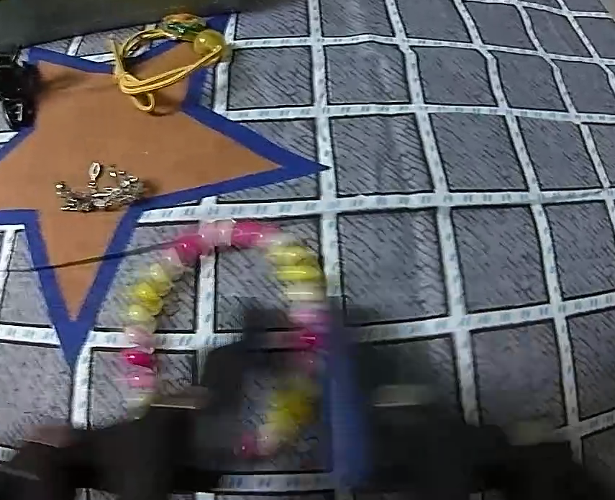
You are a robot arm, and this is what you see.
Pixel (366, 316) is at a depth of 13 cm.
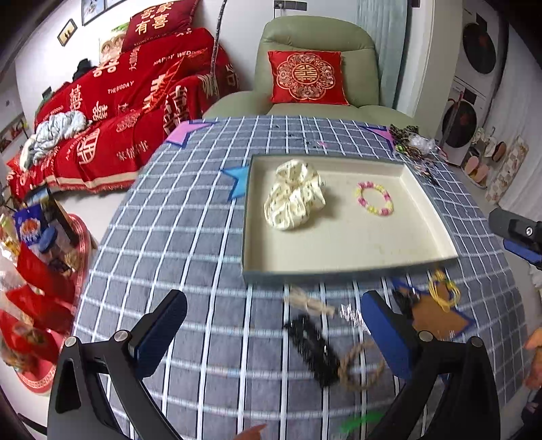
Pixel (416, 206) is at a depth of 30 cm.
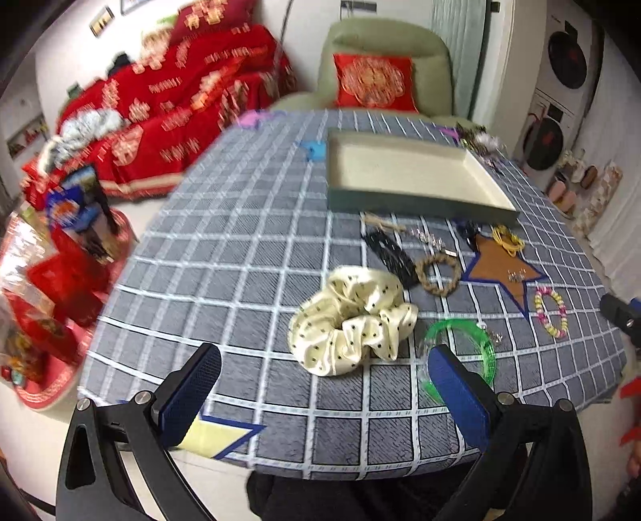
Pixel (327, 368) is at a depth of 17 cm.
